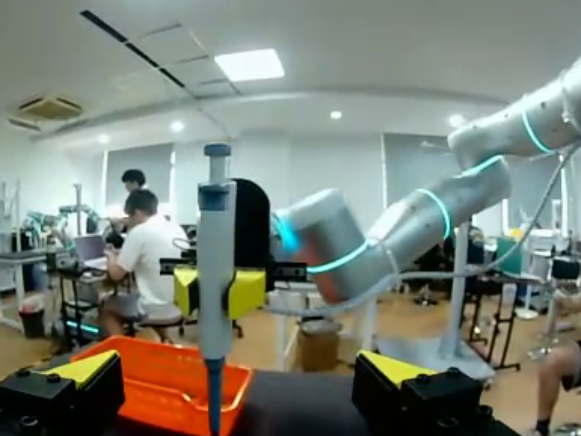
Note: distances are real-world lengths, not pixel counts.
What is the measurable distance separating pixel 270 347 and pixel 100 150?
17.218 feet

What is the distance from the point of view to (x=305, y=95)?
362.4 cm

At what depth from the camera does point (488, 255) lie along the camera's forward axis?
11.658 feet

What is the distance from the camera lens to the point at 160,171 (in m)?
5.548

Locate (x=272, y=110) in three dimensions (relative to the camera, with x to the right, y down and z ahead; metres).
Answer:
(-0.209, -1.444, 4.159)

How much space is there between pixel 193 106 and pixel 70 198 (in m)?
3.337

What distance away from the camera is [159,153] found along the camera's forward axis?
18.238 feet

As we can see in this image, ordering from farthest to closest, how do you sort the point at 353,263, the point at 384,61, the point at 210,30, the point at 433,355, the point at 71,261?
the point at 384,61 > the point at 210,30 > the point at 433,355 > the point at 71,261 > the point at 353,263

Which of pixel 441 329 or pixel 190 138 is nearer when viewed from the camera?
pixel 441 329

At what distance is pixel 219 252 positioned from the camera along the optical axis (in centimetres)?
19.4

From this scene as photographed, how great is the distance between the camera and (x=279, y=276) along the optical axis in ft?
0.928

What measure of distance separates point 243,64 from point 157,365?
9.690ft

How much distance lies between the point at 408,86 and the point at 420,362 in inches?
117.63

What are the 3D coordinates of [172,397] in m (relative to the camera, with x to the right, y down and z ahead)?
(-0.156, 0.252, 0.375)

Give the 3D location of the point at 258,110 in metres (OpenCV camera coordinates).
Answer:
(-0.393, -1.456, 4.174)

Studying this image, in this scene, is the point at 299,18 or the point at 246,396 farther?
the point at 299,18

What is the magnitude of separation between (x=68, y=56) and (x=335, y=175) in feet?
13.751

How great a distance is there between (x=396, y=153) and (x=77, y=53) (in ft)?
15.783

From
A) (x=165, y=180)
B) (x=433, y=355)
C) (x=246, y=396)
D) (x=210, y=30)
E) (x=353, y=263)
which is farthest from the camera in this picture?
(x=165, y=180)

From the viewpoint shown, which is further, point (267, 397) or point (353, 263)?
point (267, 397)

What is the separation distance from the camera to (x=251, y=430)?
416 mm

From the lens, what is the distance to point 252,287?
211 mm

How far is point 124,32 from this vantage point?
2.037 metres
